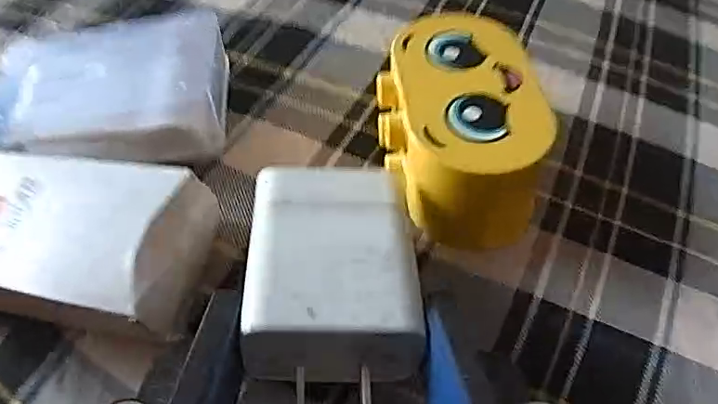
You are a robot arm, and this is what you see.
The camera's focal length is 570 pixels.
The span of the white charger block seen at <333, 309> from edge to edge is 4 cm.
